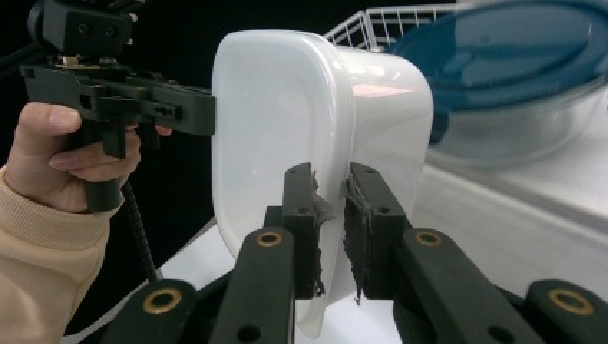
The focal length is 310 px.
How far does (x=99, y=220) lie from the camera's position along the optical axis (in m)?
0.276

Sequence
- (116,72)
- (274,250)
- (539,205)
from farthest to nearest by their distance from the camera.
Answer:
(539,205) > (116,72) > (274,250)

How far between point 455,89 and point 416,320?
0.164 m

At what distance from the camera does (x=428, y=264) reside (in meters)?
0.062

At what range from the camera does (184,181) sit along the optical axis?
4.306 feet

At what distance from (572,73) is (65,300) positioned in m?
0.418

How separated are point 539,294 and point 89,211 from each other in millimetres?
314

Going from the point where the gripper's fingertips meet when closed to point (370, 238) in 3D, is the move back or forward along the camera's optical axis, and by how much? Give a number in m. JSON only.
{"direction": "back", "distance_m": 0.037}

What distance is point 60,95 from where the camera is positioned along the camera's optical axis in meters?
0.190

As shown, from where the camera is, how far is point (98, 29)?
0.211m

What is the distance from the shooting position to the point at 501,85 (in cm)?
17.7

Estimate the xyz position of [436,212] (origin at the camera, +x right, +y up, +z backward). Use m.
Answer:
(0.183, -0.057, -0.427)

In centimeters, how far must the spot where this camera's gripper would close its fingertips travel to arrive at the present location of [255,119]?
6.8

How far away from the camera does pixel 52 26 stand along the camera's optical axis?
0.196 m

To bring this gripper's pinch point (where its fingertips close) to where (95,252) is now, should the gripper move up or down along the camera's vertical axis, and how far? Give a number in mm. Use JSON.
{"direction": "down", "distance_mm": 69}

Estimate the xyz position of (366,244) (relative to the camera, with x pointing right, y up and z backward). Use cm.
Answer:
(1.6, -1.8, -7.7)

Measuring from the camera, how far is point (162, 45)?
1002 millimetres

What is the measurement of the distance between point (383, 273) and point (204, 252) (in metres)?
0.530

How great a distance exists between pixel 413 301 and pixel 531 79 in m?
0.167

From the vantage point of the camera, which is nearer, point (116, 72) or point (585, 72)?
point (585, 72)

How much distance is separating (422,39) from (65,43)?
0.260 meters

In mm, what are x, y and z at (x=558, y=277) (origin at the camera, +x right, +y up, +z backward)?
(262, -109, -318)

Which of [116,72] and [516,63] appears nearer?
[516,63]

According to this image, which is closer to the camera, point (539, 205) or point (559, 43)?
point (559, 43)

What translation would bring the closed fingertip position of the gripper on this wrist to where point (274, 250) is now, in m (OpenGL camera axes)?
(-0.015, -0.010, 0.048)

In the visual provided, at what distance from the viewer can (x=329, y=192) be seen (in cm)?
9.8

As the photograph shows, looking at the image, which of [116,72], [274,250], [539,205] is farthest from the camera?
[539,205]
